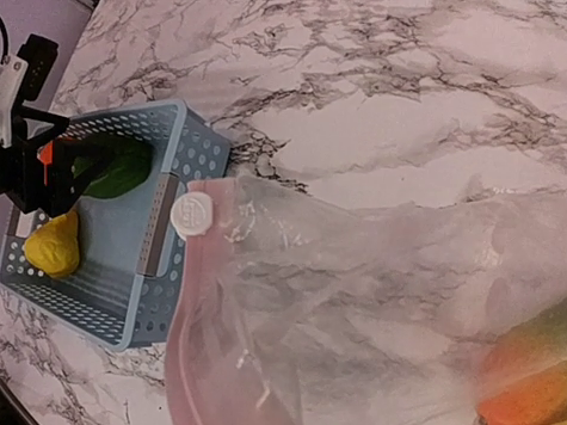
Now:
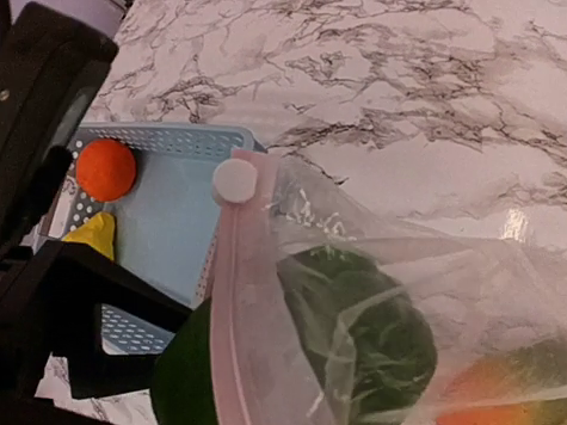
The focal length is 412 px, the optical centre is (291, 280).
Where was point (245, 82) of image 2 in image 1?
[196, 63]
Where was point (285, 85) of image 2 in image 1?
[232, 61]
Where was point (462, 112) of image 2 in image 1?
[399, 66]
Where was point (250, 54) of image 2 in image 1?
[201, 36]
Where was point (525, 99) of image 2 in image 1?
[463, 47]
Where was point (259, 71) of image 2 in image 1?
[209, 50]
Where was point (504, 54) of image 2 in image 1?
[441, 7]
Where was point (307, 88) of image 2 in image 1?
[252, 61]
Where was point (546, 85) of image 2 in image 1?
[484, 32]
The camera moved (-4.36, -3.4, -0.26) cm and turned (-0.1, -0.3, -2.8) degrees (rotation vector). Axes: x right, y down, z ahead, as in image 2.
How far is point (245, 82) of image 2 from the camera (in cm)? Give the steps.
In image 1: (196, 63)
Lens distortion: too large to triangulate
Depth: about 42.4 cm
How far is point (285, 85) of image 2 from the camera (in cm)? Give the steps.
In image 1: (232, 61)
Lens distortion: too large to triangulate
Depth: about 39.8 cm
